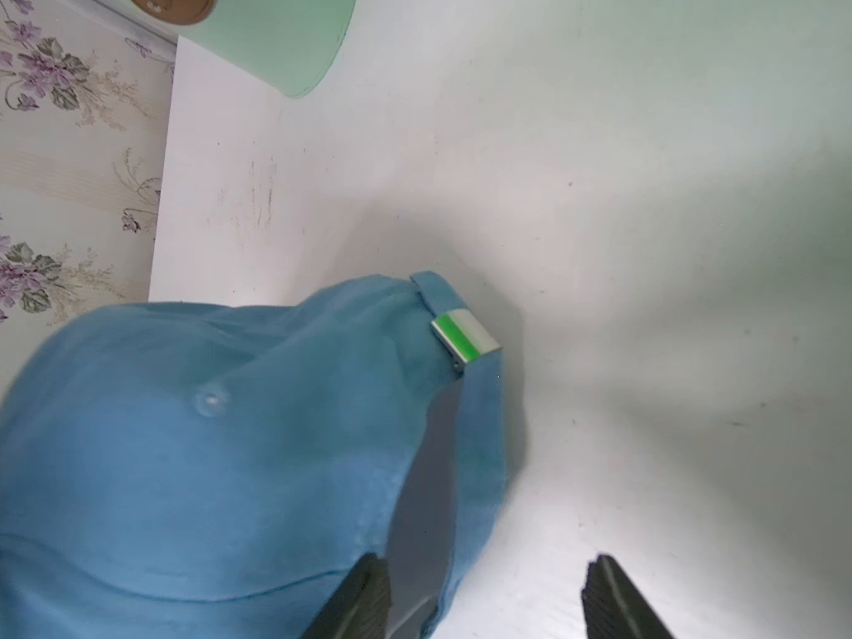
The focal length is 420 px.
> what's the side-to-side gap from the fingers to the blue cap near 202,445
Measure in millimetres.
66 millimetres left.
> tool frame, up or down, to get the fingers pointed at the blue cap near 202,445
Go up.
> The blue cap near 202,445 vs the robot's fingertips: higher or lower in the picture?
The blue cap near 202,445 is higher in the picture.
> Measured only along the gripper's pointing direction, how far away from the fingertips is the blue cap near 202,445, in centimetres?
Still 1.5 centimetres.
